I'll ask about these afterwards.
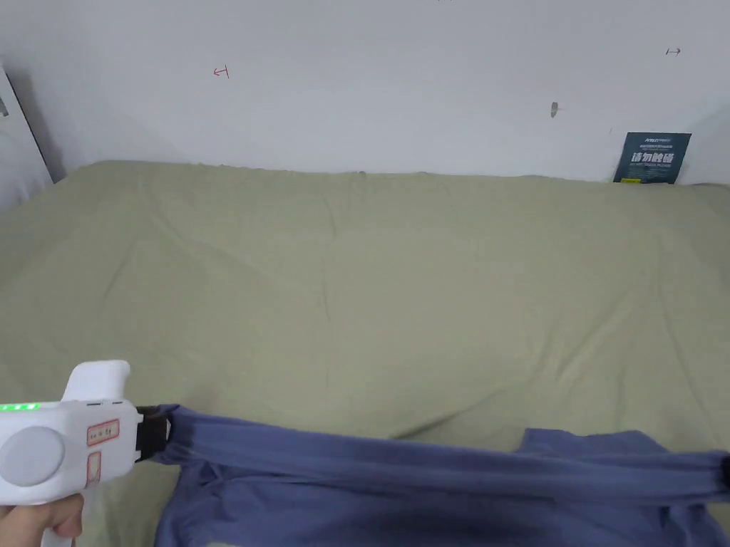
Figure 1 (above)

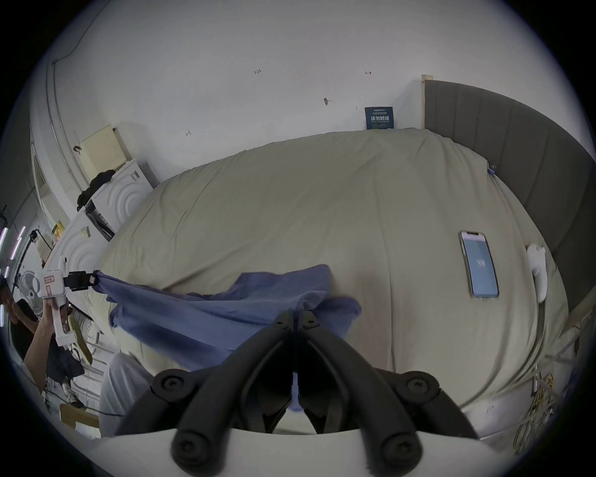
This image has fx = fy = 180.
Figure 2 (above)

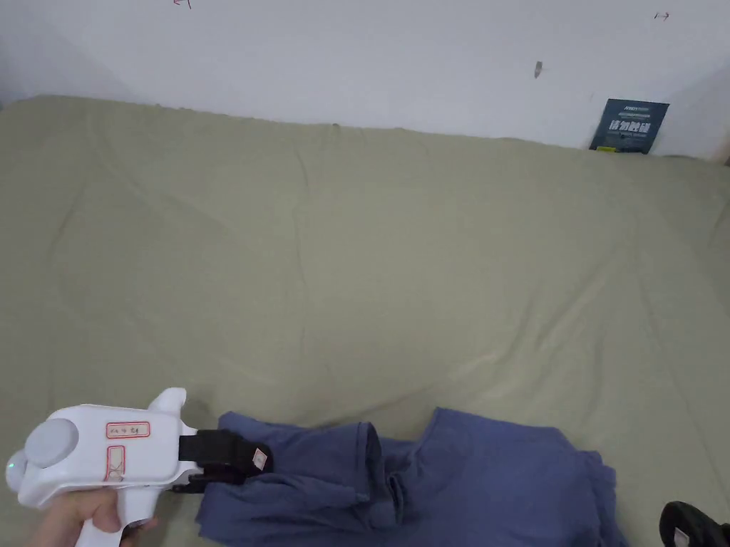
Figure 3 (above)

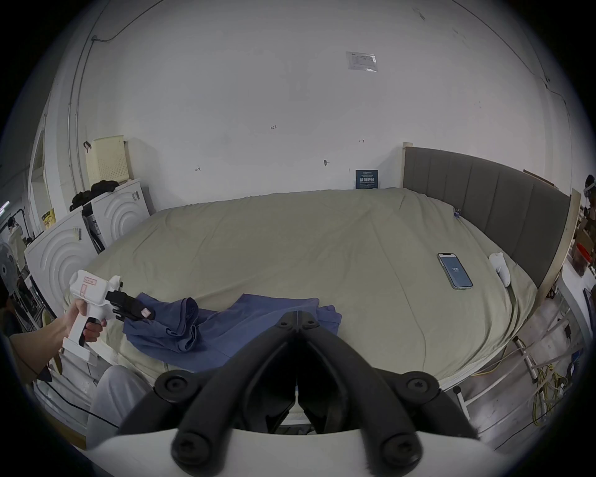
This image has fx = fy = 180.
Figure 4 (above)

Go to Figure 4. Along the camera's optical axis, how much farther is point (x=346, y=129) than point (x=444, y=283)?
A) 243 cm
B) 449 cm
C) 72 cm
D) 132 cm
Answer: C) 72 cm
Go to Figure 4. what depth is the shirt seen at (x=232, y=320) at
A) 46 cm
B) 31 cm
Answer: B) 31 cm
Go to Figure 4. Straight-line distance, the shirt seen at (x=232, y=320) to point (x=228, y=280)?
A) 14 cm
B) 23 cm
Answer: A) 14 cm
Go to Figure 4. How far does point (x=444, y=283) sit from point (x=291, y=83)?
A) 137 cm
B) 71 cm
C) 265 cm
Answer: A) 137 cm
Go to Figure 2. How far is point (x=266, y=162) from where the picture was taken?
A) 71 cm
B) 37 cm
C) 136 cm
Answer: A) 71 cm
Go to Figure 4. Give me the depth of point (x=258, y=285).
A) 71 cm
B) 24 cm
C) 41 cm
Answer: C) 41 cm
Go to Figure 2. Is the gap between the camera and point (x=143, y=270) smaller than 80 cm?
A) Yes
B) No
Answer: A) Yes
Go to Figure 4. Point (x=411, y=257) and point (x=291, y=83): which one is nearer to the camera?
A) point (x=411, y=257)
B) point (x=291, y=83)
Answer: A) point (x=411, y=257)
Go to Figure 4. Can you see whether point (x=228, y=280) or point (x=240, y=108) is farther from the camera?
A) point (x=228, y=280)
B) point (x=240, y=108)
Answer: B) point (x=240, y=108)
